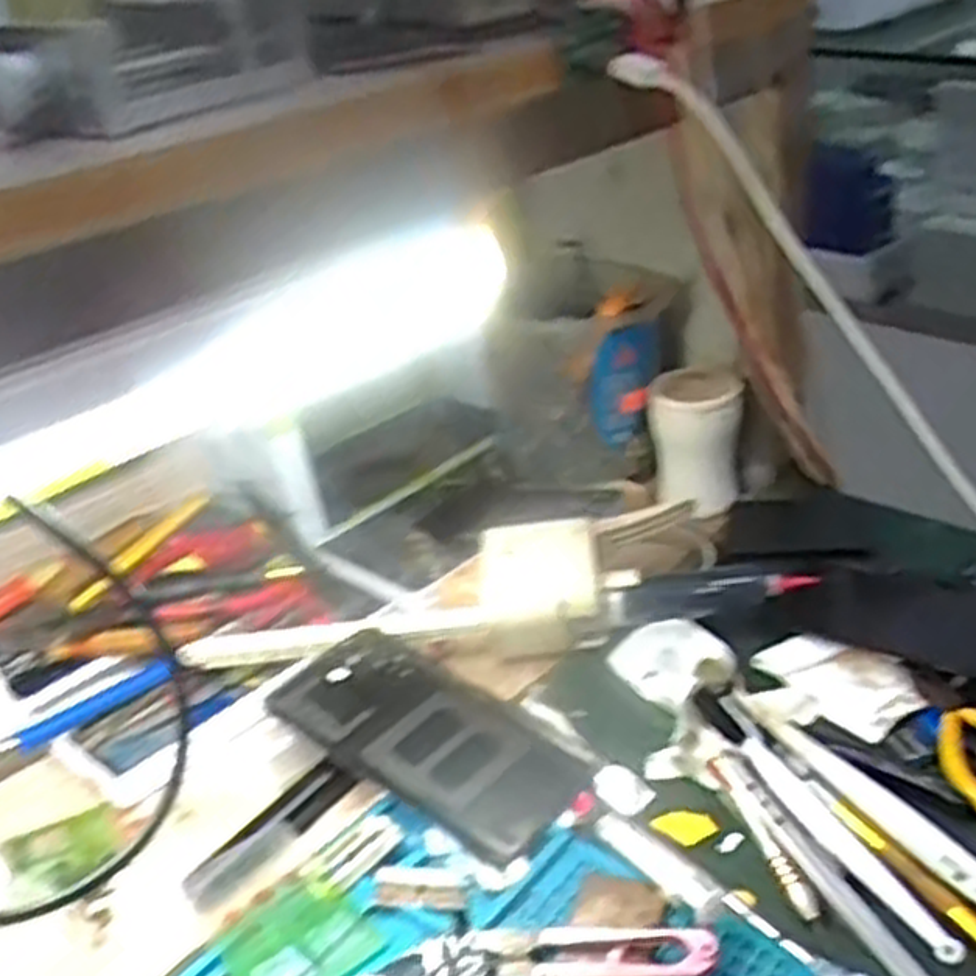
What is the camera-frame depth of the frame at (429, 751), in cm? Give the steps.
Edge pixels: (308, 661), (554, 822)
True size across the view ≈ 14.0 cm
Size in the image = √((554 - 308)² + (822 - 661)²) = 294 px
Focal length ≈ 1100 px
Depth = focal length · true size / size in the image = 1100 · 14.0 / 294 = 52.4 cm
